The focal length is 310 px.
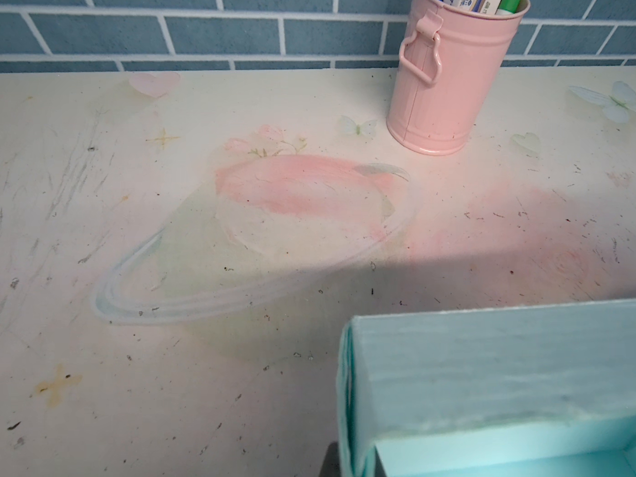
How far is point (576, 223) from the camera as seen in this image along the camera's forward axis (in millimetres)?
279

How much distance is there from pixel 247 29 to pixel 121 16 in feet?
0.42

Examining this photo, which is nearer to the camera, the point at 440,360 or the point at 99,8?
the point at 440,360

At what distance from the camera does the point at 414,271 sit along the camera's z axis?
245mm

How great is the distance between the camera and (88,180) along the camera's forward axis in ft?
0.99

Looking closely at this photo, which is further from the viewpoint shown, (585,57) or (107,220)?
(585,57)

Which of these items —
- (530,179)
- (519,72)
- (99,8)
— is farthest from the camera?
(519,72)

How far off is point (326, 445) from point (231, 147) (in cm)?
27.1

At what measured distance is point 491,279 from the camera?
240 mm

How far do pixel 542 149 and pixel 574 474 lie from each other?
32.4cm

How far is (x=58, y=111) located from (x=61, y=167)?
0.08 meters

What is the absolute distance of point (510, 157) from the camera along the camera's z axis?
0.33m

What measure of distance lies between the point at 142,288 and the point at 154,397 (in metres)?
0.08

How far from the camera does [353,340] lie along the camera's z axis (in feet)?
0.27

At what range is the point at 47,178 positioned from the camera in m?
0.30

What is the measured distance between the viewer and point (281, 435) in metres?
0.18

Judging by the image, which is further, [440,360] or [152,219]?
[152,219]

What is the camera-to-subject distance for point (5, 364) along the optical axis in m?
0.21

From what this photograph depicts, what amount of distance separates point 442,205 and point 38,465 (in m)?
0.33

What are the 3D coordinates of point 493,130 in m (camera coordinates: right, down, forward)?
(0.211, -0.119, 0.362)

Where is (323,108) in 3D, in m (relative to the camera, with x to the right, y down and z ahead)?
(0.009, -0.138, 0.376)

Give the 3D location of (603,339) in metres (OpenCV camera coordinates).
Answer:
(0.075, 0.024, 0.070)

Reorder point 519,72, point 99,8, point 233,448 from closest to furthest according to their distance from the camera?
point 233,448 < point 99,8 < point 519,72
